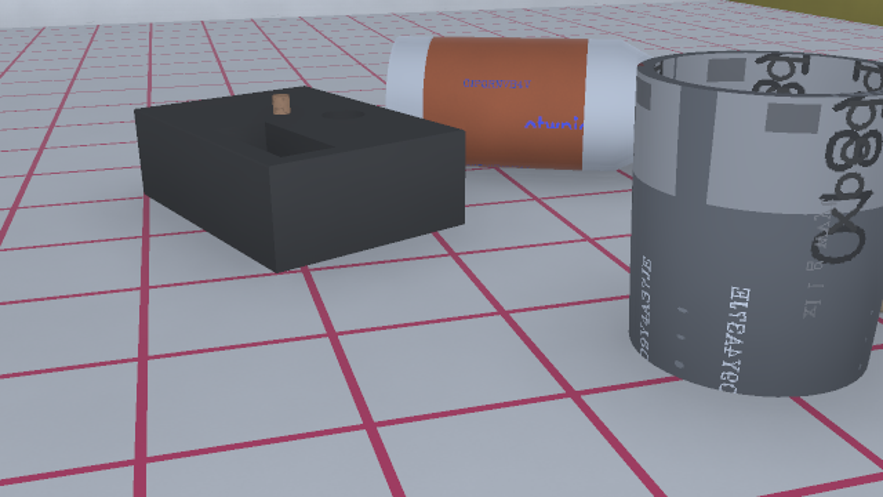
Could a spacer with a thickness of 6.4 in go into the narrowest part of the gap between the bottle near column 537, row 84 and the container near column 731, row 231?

No

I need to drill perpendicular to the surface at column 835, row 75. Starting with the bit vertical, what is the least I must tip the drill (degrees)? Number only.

89

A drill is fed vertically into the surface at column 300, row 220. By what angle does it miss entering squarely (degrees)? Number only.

90

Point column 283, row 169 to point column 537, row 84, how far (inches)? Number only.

5.0

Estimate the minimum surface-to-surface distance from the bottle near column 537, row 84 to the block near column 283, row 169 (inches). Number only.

0.5

